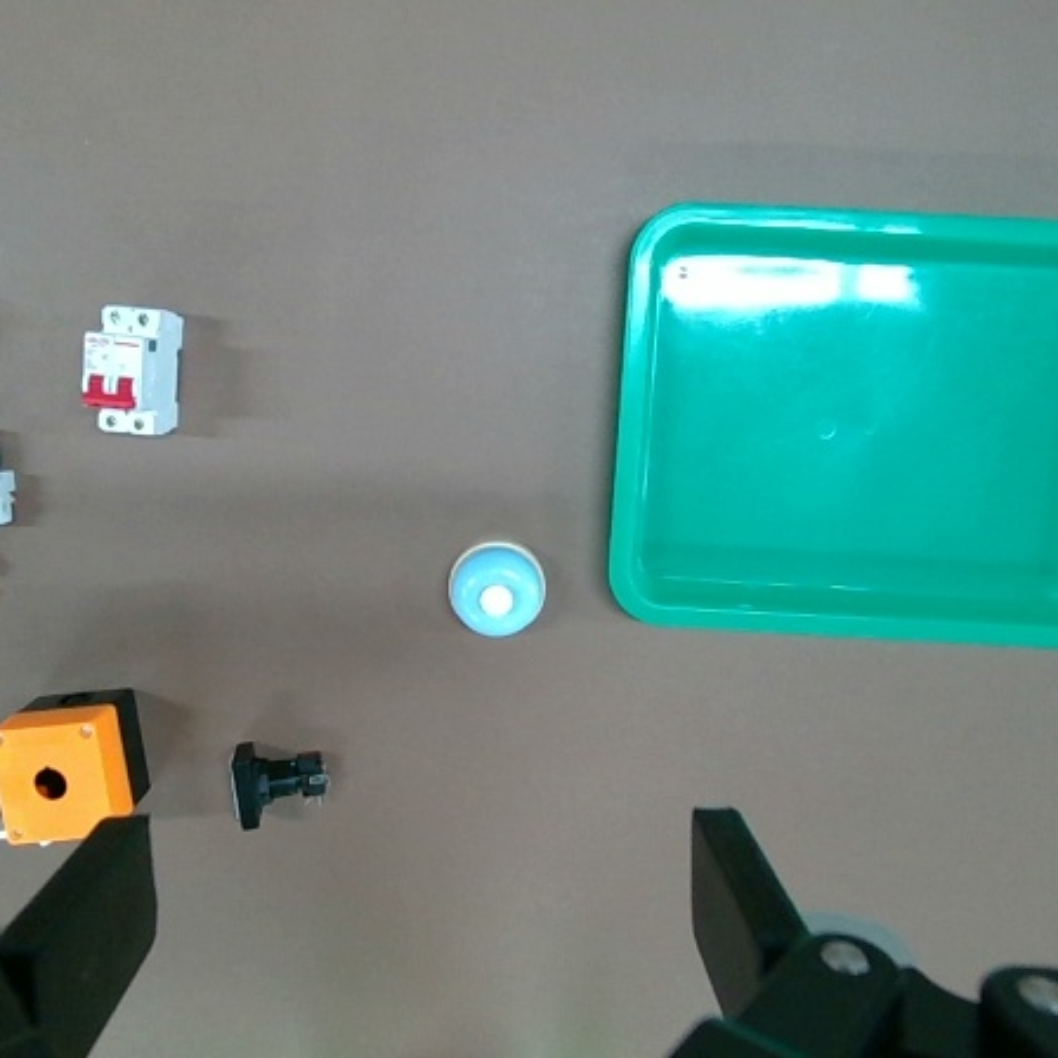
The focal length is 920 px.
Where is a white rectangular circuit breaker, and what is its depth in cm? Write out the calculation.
Position in the image: (133, 350)
Opposite edges: (128, 432), (135, 307)
Size in the image = sqrt((135 - 128)**2 + (432 - 307)**2) = 125 px
Actual size ~ 7.7 cm
Depth = focal length * actual size / size in the image = 920 * 7.7 / 125 = 56.7 cm
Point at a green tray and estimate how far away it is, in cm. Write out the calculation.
Position in the image: (889, 419)
Opposite edges: (883, 635), (905, 215)
Size in the image = sqrt((905 - 883)**2 + (635 - 215)**2) = 421 px
Actual size ~ 26.3 cm
Depth = focal length * actual size / size in the image = 920 * 26.3 / 421 = 57.5 cm
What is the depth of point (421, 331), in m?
0.597
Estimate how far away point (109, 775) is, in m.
0.586
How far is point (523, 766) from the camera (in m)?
0.638
